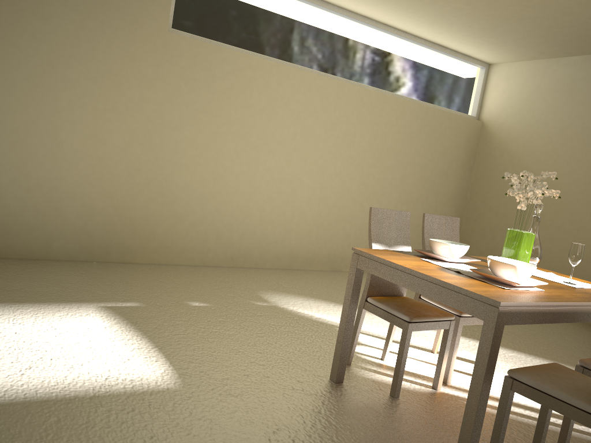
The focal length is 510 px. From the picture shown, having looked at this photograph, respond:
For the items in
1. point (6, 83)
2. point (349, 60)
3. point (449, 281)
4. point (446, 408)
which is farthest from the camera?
point (349, 60)

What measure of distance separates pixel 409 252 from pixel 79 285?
2550mm

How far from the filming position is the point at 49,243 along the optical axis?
4521 millimetres

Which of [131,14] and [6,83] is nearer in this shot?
[6,83]

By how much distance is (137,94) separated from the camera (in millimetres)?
4675

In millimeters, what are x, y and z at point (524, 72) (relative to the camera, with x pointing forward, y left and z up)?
(6585, -2952, 1912)

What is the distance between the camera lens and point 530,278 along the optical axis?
2615 millimetres

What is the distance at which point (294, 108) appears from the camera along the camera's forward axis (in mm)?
5527

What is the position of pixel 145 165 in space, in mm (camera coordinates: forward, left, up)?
(4825, 1412, 530)

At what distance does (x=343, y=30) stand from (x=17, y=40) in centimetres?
332

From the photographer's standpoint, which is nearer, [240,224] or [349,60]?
[240,224]

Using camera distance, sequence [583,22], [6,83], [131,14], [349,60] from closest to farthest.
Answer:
[6,83] → [131,14] → [583,22] → [349,60]

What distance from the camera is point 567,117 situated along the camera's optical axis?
19.9ft

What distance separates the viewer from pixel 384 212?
3.25 meters

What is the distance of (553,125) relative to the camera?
6197mm

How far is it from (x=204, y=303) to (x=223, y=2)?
2.97 metres

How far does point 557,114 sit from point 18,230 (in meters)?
5.96

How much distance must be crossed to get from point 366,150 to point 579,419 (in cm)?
443

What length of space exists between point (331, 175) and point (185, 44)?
7.08 ft

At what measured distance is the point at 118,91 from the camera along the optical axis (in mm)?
4582

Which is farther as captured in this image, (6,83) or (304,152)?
(304,152)

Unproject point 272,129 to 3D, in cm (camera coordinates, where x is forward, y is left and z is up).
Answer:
(543, 25, 98)

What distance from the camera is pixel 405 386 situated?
307cm
